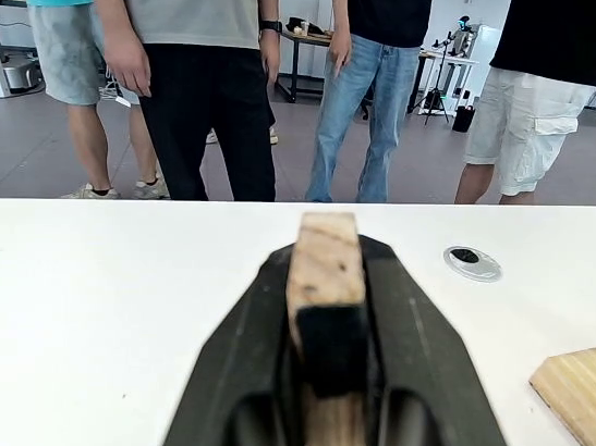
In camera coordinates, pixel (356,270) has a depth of 6 centimetres.
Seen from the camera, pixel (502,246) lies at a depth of 41 centimetres.
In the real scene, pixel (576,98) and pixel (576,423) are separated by 118 centimetres, point to point.
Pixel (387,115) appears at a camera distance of 147 centimetres.
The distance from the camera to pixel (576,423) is 20 centimetres.
